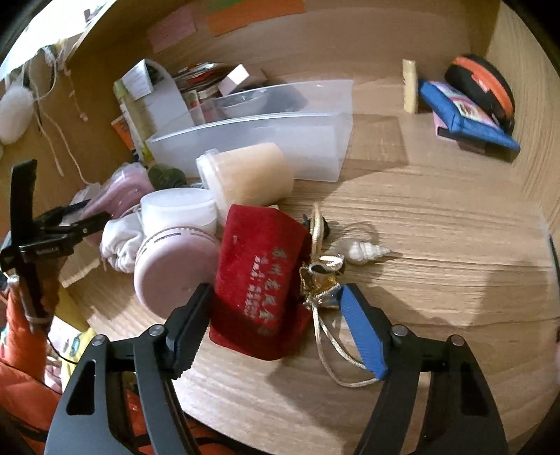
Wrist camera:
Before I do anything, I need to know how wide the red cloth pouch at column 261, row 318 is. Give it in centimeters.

4.4 cm

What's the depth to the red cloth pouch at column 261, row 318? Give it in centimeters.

9.9 cm

